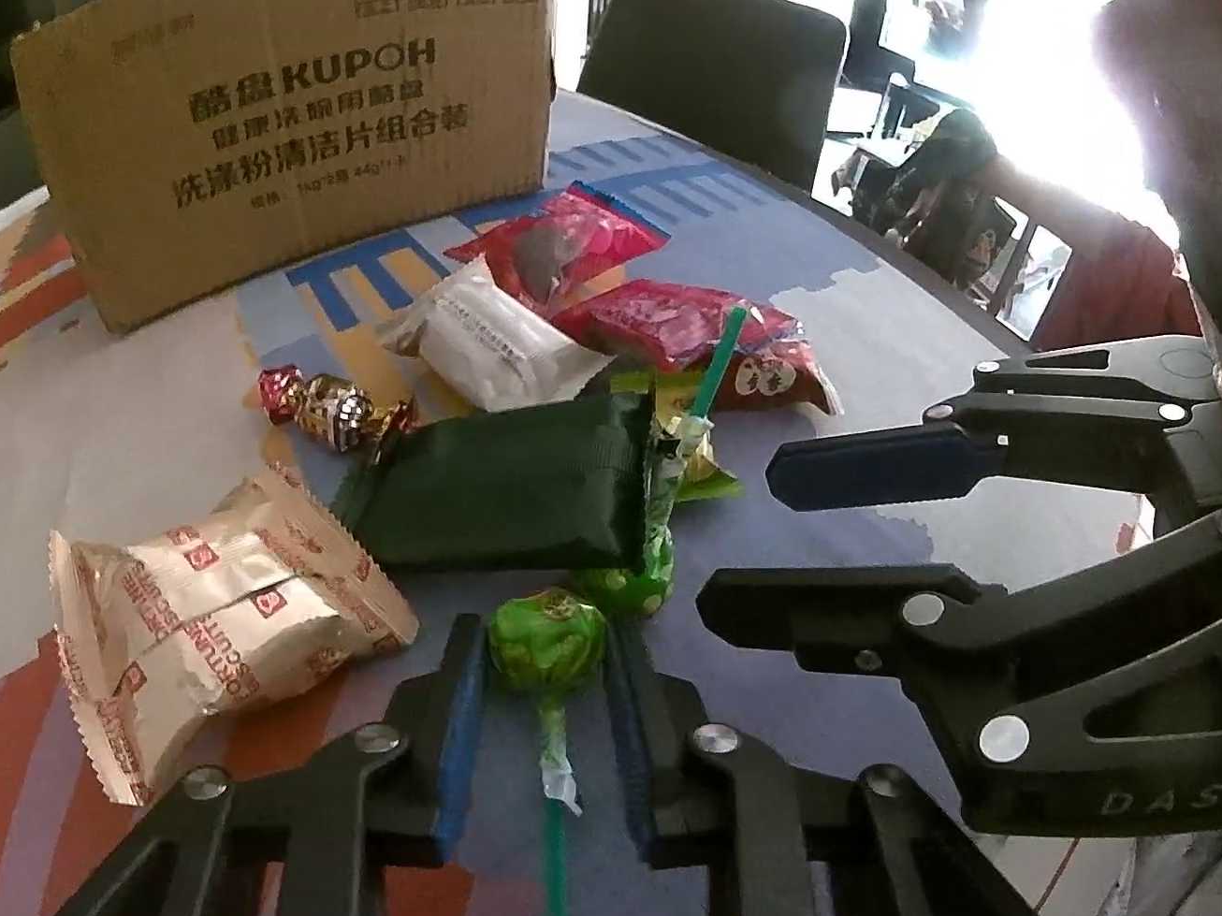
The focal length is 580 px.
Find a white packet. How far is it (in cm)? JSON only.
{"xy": [496, 337], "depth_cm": 16.1}
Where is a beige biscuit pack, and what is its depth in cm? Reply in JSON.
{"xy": [225, 617], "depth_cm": 10.0}
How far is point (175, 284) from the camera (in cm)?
20.3
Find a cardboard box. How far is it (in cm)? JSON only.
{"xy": [290, 131], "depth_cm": 18.2}
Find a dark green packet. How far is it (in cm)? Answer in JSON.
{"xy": [505, 487], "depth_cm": 13.1}
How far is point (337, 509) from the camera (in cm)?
14.7
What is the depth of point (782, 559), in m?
0.148
